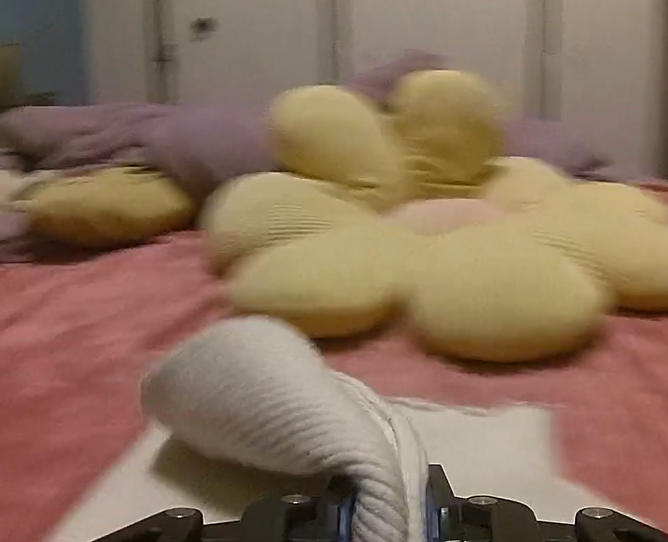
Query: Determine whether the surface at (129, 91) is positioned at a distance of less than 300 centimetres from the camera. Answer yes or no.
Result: Yes
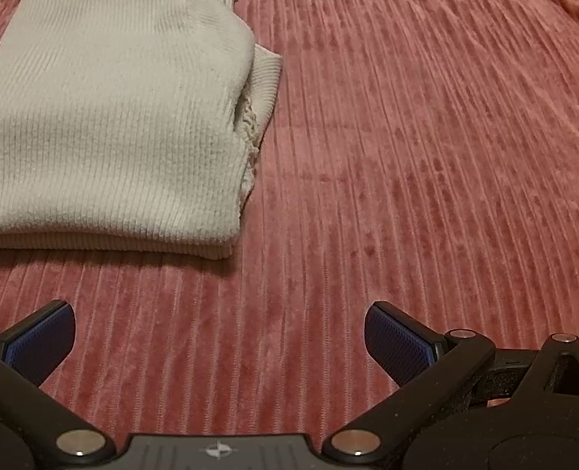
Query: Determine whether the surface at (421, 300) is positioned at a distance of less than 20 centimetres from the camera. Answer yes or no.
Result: No
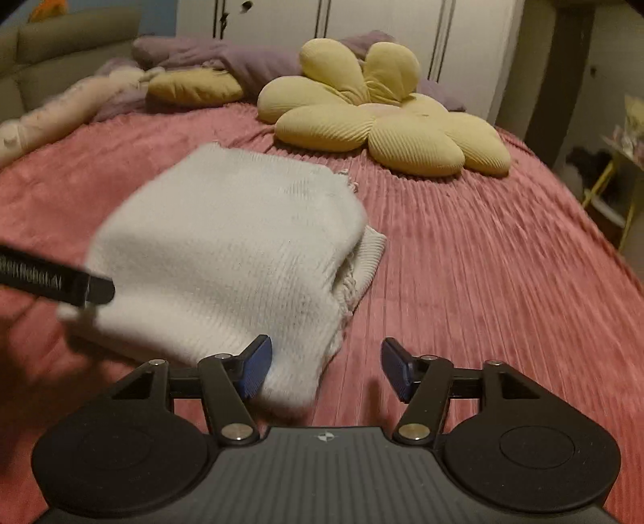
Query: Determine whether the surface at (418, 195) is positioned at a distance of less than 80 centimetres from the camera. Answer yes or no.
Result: Yes
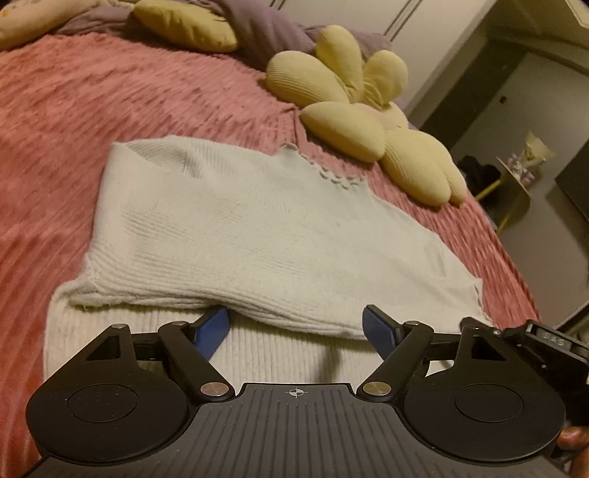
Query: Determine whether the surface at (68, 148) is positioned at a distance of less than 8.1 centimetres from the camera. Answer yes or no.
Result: No
